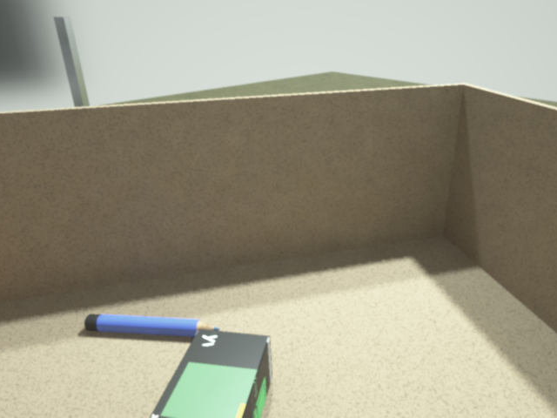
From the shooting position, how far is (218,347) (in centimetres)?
28.7

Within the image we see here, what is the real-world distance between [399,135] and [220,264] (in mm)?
218

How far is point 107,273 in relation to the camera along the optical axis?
0.419 metres

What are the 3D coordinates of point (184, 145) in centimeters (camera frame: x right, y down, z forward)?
(-8.1, -5.5, 38.4)

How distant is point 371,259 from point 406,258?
0.122 feet

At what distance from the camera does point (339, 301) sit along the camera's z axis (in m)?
0.385

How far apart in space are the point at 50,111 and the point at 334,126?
0.774 ft

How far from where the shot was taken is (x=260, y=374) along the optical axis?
0.273 m

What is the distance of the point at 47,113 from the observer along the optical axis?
353mm

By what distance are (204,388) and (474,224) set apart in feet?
0.999

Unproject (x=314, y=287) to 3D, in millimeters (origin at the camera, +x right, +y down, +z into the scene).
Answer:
(34, 73, 406)

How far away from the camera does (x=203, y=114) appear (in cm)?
37.7

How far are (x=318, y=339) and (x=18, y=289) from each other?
0.898ft

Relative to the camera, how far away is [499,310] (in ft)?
1.191

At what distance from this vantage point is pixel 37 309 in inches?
15.60

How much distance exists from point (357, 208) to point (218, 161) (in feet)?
0.495

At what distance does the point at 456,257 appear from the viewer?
44.2 centimetres

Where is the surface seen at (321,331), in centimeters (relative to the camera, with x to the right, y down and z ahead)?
(3.5, 9.9, 35.1)
